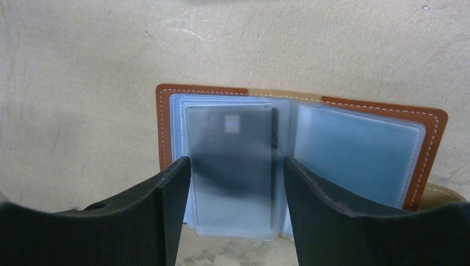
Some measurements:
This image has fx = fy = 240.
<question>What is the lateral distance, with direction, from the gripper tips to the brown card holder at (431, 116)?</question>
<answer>0.109 m to the right or so.</answer>
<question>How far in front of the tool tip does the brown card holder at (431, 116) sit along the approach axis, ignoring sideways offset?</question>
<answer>Around 0.011 m to go.</answer>
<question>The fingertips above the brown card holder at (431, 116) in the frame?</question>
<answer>No.</answer>
